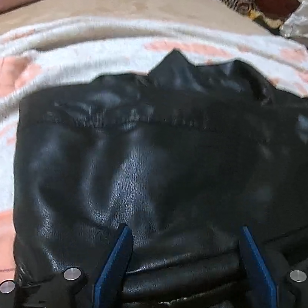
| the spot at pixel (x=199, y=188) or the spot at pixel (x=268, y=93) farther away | The spot at pixel (x=268, y=93). |
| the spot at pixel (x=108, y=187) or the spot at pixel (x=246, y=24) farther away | The spot at pixel (x=246, y=24). |
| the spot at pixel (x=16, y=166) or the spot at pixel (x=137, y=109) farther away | The spot at pixel (x=137, y=109). |
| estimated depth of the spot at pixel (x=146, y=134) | 0.158 m. |
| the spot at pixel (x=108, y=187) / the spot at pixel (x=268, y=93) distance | 0.244 m. |
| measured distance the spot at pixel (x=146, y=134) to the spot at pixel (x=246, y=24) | 0.870 m. |
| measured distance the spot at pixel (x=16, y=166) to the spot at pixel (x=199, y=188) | 0.126 m. |
